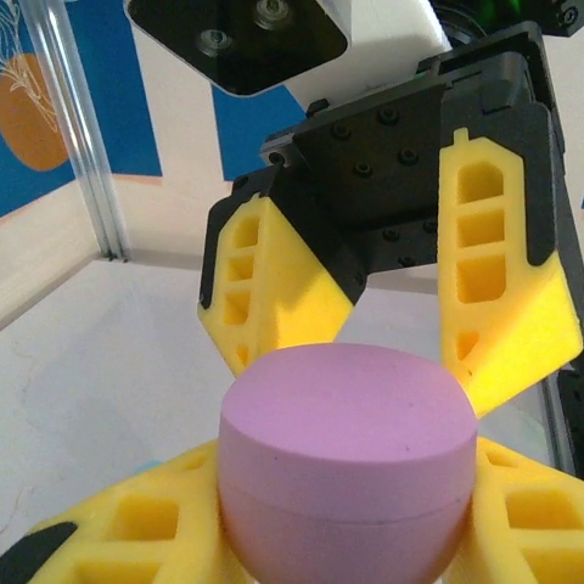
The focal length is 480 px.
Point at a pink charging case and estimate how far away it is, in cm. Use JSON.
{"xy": [347, 441], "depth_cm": 6.1}
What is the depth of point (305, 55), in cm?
12.3
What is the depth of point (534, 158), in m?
0.102
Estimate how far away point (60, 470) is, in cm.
45.9
